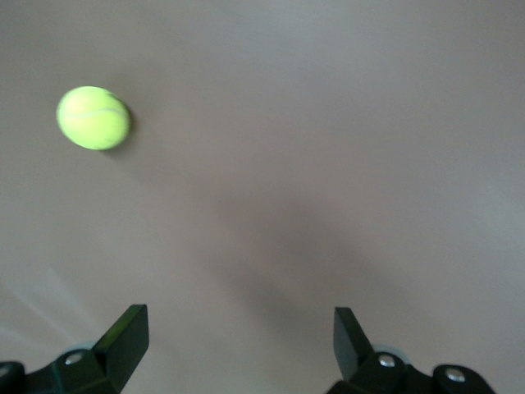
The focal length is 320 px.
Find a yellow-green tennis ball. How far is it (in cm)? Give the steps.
Position in the image: (92, 116)
Edge pixels: (83, 146), (103, 88)
Apparent size = √((103 - 83)² + (146 - 88)²) = 61 px
Actual size ≈ 6.8 cm
Distance = focal length · actual size / apparent size = 320 · 6.8 / 61 = 35.7 cm
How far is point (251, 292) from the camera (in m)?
0.440
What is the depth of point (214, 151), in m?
0.391
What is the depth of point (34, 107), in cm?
40.3
